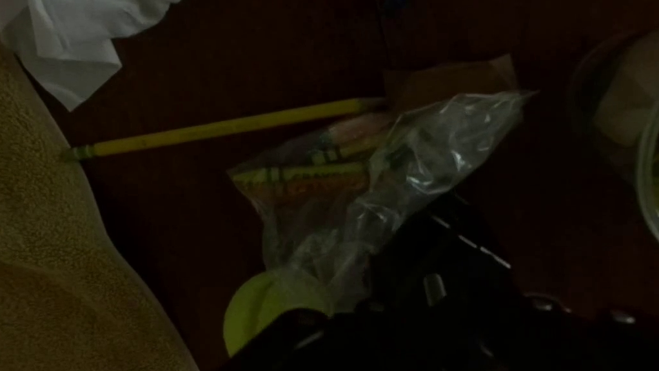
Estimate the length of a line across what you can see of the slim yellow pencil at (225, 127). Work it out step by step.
Real size ≈ 17.4 cm
Edges: (64, 155), (384, 101)
Size in pixels = √((384 − 64)² + (155 − 101)²) = 325 px
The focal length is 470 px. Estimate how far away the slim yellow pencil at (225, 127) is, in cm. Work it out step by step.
Depth = focal length × real size / size in pixels = 470 × 17.4 / 325 = 25.2 cm
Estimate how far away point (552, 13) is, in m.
0.229
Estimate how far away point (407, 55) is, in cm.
23.8
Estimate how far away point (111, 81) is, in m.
0.244
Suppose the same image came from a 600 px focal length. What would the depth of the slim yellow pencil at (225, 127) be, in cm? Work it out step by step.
Depth = focal length × real size / size in pixels = 600 × 17.4 / 325 = 32.1 cm
